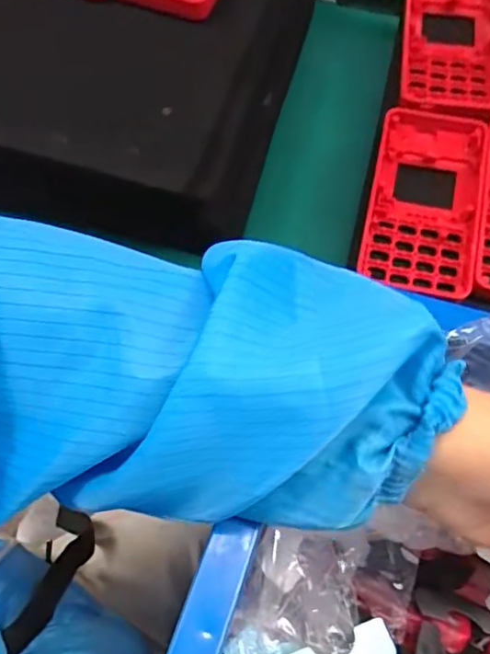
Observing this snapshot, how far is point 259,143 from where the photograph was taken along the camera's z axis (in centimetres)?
40.6

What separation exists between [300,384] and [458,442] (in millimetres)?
62

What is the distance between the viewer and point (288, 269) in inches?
8.65

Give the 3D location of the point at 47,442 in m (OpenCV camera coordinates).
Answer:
(-0.074, 0.044, 0.216)

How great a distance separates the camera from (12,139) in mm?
333

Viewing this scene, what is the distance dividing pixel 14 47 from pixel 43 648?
0.40 meters

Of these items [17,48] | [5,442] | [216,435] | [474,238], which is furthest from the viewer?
[17,48]

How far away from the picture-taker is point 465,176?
0.37 metres

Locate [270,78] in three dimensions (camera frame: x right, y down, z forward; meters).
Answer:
(0.017, -0.158, 0.410)

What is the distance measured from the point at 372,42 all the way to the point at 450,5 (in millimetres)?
60

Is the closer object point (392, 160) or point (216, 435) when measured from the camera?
point (216, 435)

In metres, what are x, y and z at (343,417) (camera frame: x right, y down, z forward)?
(0.033, 0.031, 0.191)

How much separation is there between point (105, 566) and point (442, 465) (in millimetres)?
400

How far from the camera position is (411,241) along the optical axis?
0.34 meters

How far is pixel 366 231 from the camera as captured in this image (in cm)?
34.1

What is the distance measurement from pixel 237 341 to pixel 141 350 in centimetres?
3.7

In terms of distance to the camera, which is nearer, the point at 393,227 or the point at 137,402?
the point at 137,402

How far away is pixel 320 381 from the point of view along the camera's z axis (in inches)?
7.44

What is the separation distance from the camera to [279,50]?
0.42 m

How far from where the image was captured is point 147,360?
0.681 ft

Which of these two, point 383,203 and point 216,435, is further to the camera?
point 383,203

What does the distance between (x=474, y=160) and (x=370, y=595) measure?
0.27 m

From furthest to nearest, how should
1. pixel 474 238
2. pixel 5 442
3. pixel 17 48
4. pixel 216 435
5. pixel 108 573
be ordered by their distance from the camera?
pixel 108 573
pixel 17 48
pixel 474 238
pixel 5 442
pixel 216 435
